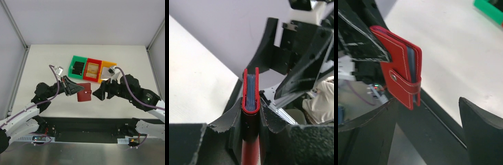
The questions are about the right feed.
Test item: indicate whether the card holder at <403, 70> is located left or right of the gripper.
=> left
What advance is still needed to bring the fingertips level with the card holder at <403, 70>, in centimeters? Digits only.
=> 3
